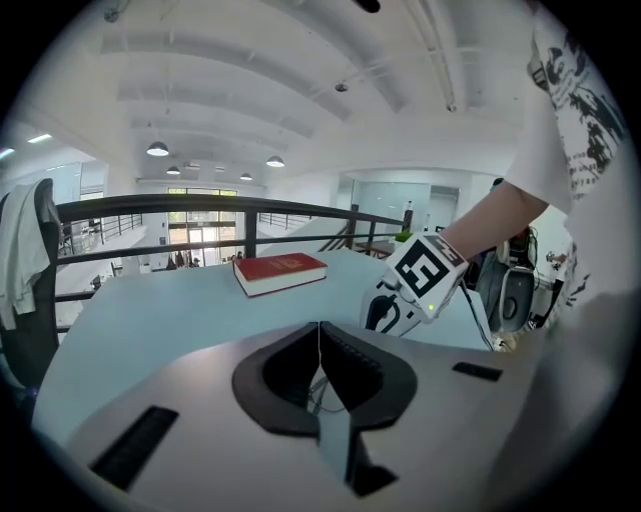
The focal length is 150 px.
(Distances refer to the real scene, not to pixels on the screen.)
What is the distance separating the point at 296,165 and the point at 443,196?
5.354 metres

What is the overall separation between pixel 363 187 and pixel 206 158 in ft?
19.818

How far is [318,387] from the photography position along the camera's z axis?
6.53 inches

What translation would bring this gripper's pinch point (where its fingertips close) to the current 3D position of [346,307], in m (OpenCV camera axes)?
(0.061, 0.091, 0.267)

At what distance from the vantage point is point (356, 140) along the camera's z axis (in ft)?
12.484

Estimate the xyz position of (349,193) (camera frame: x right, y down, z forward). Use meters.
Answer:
(1.100, -2.223, 5.401)

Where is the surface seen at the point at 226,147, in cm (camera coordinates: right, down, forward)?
(-330.3, -374.7, 422.1)

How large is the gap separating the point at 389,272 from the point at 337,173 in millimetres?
5219

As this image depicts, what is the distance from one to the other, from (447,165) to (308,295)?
4591mm

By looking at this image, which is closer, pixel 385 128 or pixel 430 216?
pixel 385 128

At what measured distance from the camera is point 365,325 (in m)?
0.241

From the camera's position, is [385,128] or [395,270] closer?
[395,270]

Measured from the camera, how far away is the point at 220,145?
4.028 m

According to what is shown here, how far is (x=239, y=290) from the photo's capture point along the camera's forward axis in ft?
1.256

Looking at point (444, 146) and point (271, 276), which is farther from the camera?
point (444, 146)

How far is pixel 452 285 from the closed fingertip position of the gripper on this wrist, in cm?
13.2

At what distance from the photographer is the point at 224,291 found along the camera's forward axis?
1.202 feet

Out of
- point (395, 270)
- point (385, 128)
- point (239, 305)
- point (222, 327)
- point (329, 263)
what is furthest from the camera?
point (385, 128)

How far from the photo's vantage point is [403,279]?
17.4cm

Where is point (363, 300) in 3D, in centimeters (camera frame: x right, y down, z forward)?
(7.7, 8.6, 25.7)

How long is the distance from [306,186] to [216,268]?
5490 millimetres

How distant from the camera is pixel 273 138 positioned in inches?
172.47

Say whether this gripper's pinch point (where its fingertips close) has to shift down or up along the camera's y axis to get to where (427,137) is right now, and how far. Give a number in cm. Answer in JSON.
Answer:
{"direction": "up", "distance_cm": 291.5}

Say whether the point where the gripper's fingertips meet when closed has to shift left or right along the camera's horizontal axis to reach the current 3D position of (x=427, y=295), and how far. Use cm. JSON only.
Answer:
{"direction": "right", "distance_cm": 11.4}

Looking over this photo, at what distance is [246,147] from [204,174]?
1.941 meters

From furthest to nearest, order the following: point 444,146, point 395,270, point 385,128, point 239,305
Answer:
point 385,128 → point 444,146 → point 239,305 → point 395,270

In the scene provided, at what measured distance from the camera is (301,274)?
0.464 metres
